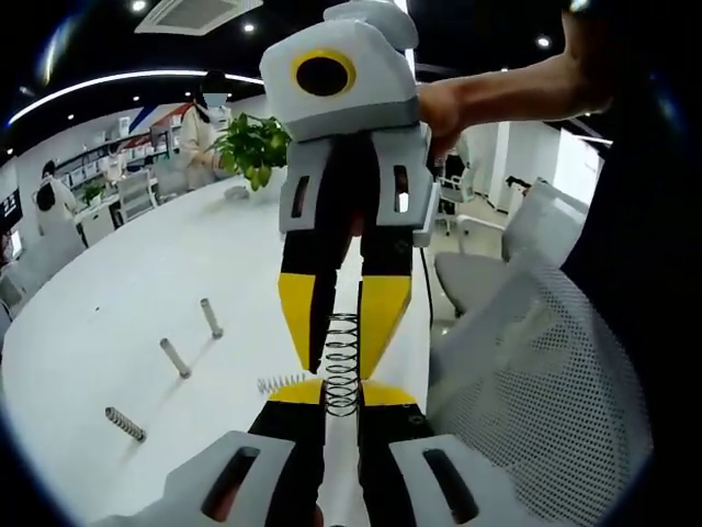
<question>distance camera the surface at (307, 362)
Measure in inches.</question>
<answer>~4.0 inches</answer>
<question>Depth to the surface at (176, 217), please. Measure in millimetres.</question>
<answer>~684 millimetres</answer>
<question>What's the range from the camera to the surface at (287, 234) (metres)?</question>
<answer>~0.115 metres</answer>
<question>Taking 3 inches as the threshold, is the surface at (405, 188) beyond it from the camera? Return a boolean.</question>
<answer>true</answer>
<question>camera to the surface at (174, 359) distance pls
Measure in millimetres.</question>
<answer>~190 millimetres</answer>
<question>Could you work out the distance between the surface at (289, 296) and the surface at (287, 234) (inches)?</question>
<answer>~1.3 inches</answer>
